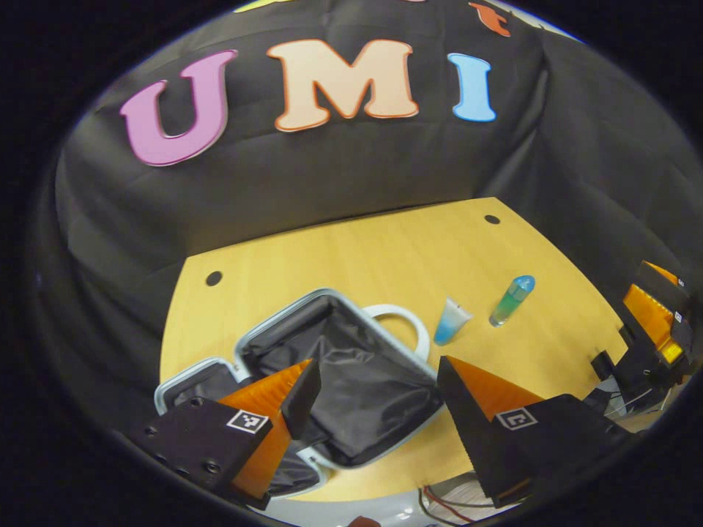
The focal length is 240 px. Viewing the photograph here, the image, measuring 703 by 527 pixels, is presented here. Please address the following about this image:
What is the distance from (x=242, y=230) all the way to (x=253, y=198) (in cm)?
12.3

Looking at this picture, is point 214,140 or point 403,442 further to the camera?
point 214,140

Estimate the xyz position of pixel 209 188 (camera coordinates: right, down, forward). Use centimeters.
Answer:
(-35.7, -21.1, 48.1)

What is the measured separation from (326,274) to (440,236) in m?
0.330

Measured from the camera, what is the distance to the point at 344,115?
425 mm

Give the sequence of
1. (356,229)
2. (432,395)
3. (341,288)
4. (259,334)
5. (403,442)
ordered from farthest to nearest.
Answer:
1. (356,229)
2. (341,288)
3. (259,334)
4. (432,395)
5. (403,442)

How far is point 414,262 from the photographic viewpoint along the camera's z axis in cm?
54.2

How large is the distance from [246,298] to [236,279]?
8.9 centimetres

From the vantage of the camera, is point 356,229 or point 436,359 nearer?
point 436,359

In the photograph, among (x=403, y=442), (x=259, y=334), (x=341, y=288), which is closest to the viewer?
(x=403, y=442)

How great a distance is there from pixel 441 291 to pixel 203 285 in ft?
1.984

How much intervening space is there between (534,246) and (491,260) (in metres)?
0.201

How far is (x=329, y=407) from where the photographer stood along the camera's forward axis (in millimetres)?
305

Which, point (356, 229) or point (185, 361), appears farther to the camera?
point (356, 229)

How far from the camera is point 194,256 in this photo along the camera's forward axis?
65.2 cm

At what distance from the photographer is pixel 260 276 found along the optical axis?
0.557 metres

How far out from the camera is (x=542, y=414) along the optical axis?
0.046 metres

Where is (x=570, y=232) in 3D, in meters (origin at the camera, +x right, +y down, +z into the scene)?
(0.740, -0.130, 0.532)

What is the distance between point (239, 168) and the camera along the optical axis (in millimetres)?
465

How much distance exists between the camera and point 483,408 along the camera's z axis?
0.067 m

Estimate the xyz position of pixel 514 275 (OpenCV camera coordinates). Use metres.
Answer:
(0.398, 0.032, 0.476)

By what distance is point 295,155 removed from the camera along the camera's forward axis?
0.481 metres

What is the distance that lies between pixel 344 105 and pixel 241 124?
22.7 cm
